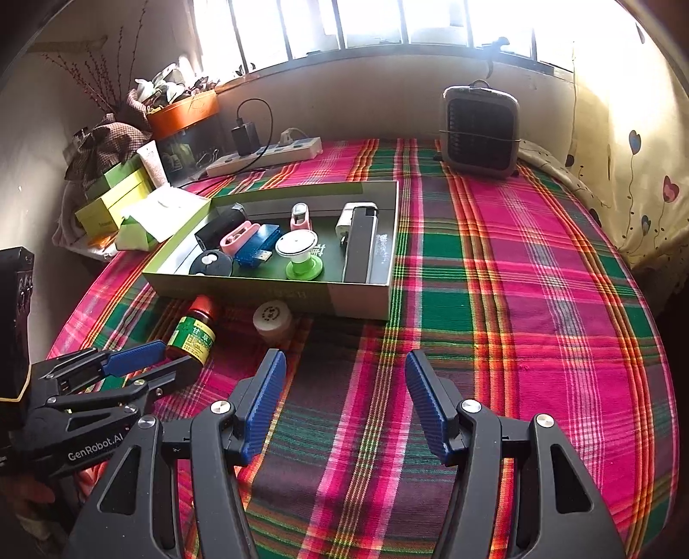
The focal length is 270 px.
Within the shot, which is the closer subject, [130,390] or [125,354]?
[130,390]

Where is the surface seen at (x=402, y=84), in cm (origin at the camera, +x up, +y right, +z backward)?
(43.6, 12.7, -42.9)

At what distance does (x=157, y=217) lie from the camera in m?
0.32

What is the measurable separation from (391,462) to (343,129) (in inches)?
25.10

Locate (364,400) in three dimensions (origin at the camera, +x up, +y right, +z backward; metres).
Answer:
(-0.066, 0.013, -0.146)

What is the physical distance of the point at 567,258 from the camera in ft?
0.64

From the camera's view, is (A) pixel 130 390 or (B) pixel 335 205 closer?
(A) pixel 130 390

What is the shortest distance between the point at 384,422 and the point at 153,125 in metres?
0.76

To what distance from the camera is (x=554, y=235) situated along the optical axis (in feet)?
0.72

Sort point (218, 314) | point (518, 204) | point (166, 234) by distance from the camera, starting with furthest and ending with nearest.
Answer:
point (166, 234) → point (518, 204) → point (218, 314)

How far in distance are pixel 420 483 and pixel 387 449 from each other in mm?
28

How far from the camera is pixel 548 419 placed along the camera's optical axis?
59mm

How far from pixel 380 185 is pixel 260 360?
202 mm

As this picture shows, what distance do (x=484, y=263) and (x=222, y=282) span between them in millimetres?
218

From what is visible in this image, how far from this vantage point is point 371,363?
16.3 centimetres

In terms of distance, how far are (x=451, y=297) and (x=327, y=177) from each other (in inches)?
10.90

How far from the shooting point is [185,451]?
2.39 inches

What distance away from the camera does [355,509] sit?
0.331ft

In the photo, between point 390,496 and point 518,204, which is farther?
point 518,204

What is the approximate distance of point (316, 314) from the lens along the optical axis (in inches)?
7.69

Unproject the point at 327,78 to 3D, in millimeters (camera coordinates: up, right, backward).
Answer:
(483, -35, -468)

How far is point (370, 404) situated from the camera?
144 millimetres

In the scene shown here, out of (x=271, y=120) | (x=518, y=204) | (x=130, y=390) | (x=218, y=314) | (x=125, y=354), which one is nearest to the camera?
(x=130, y=390)
